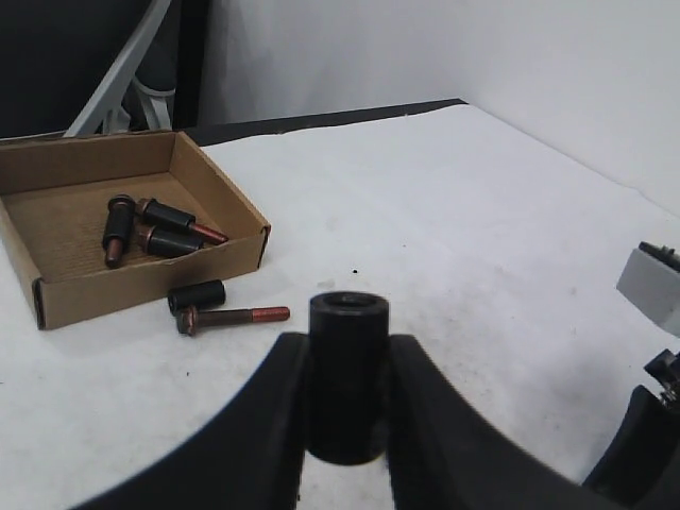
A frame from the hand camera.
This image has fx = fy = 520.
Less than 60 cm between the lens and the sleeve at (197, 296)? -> Yes
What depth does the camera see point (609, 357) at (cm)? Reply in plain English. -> It's about 40.9 cm away.
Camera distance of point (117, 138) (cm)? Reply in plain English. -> I'd say 43.5 cm.
